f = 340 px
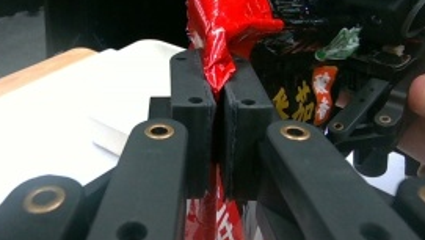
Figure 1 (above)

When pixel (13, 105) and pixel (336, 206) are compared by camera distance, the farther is pixel (13, 105).
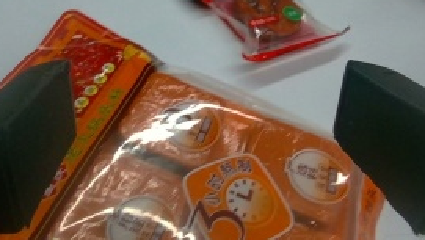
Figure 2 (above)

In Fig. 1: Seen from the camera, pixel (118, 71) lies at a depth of 16 inches.
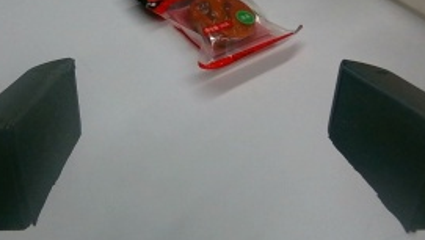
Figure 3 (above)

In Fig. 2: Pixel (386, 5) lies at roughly 15 inches from the camera.
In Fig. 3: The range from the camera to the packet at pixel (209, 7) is 12 inches.
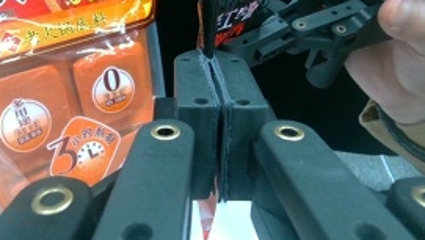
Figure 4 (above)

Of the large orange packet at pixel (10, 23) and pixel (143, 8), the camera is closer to the large orange packet at pixel (10, 23).
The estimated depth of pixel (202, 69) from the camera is 4 inches.
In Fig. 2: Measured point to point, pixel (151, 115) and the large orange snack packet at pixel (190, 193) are 2 inches apart.
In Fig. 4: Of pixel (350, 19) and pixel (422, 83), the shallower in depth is pixel (350, 19).
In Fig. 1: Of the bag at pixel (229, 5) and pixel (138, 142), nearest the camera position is pixel (138, 142).
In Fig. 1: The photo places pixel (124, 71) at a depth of 17 inches.
